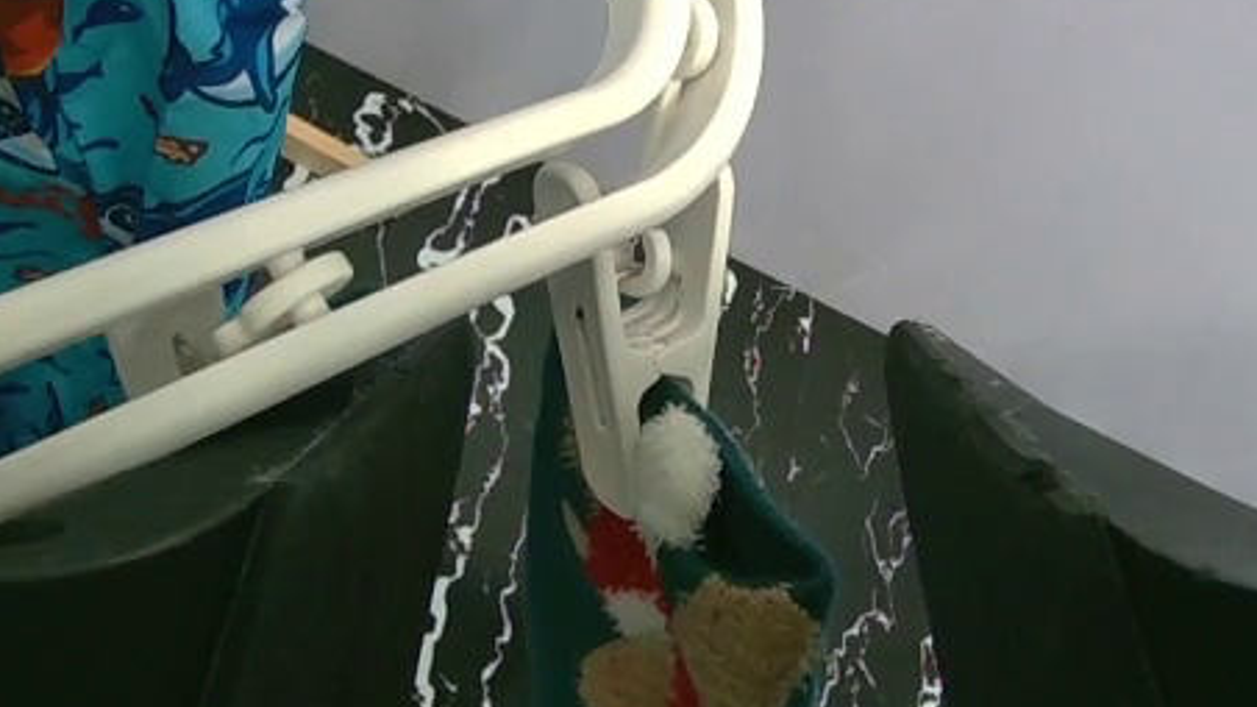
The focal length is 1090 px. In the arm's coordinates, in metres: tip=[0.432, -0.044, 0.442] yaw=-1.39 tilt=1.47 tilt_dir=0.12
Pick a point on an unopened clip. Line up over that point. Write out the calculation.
Unopened clip: at (618, 374)
Spot straight below the gripper: (677, 354)
Error right in the picture ≈ -0.008 m
Error up in the picture ≈ -0.006 m
Picture right, in the arm's axes = (cos(yaw), sin(yaw)) = (cos(-1.39), sin(-1.39)) = (0.180, -0.984)
Picture up, in the arm's axes = (-sin(yaw), cos(yaw)) = (0.984, 0.180)
Move = error right × picture right + error up × picture up = -0.008 × (0.180, -0.984) + (-0.006) × (0.984, 0.180) = (-0.007, 0.007) m
Goal = tip + move = (0.432, -0.044) + (-0.007, 0.007) = (0.425, -0.037) m
Distance to move = √((-0.007)² + 0.007²) = 0.010 m
Lined up before the move (within 0.02 m)? 0.010 < 0.02, so yes
